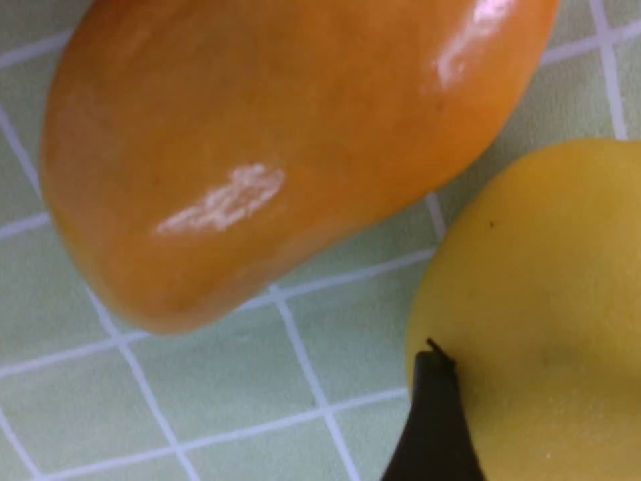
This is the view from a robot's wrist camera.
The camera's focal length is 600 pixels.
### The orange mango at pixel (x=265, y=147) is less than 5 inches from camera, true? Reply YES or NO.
YES

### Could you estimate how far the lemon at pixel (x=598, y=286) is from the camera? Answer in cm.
Approximately 9.6 centimetres.

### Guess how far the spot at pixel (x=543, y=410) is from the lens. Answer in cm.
It's roughly 9.8 centimetres from the lens.

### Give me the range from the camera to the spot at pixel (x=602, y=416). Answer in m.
It's about 0.096 metres away.

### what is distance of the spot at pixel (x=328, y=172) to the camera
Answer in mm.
It's roughly 101 millimetres from the lens.

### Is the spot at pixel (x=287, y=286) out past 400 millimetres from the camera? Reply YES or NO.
NO

